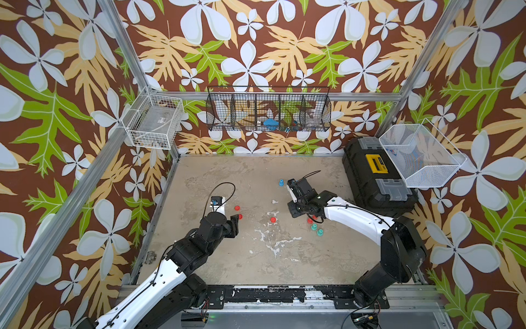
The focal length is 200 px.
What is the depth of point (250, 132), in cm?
114.5
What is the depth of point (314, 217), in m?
0.770
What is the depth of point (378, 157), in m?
0.980
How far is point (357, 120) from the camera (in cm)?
107.7
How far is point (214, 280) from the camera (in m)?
0.800
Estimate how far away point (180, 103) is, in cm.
93.8
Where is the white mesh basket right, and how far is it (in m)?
(423, 158), 0.835 m
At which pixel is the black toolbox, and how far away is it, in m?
(373, 178), 0.897 m
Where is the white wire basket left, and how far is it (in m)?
(149, 120), 0.875 m
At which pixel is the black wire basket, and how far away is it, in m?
(270, 109), 1.021 m
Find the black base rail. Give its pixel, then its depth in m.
(341, 297), 0.757 m
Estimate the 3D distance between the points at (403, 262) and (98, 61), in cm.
105.9
